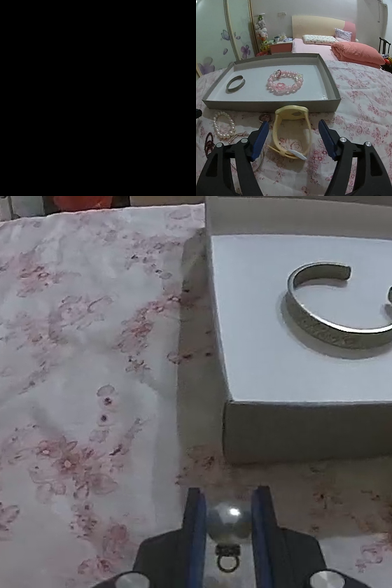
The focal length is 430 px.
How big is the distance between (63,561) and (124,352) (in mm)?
103

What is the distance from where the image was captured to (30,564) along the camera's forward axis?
0.13 meters

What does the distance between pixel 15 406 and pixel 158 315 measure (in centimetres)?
8.6

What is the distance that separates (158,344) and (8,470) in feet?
0.30

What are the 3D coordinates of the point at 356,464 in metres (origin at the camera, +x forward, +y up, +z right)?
(0.156, -0.028, 0.062)

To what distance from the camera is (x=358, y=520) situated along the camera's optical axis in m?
0.14

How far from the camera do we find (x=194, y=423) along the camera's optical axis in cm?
17.3

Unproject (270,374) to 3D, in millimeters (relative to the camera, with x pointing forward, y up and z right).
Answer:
(188, 8, 33)

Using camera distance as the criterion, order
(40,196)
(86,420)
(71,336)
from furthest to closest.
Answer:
(40,196), (71,336), (86,420)

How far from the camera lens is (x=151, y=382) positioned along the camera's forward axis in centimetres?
18.9

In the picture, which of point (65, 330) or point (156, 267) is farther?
point (156, 267)

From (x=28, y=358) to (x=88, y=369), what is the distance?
1.38 inches

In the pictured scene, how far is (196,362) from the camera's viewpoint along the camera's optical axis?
0.644 feet

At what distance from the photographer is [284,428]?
0.460ft

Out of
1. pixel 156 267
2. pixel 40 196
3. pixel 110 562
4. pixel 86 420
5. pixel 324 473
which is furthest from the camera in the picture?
pixel 40 196

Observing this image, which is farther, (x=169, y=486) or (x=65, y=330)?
(x=65, y=330)

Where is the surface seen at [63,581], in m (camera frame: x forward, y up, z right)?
(0.129, -0.062, -0.045)

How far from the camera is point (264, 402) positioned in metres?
0.13

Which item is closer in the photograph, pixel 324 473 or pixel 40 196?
pixel 324 473

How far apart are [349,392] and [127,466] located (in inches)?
3.88

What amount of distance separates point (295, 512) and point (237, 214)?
0.700 feet

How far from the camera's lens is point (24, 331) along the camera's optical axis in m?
0.22

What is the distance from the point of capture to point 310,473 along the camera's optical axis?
0.15 meters
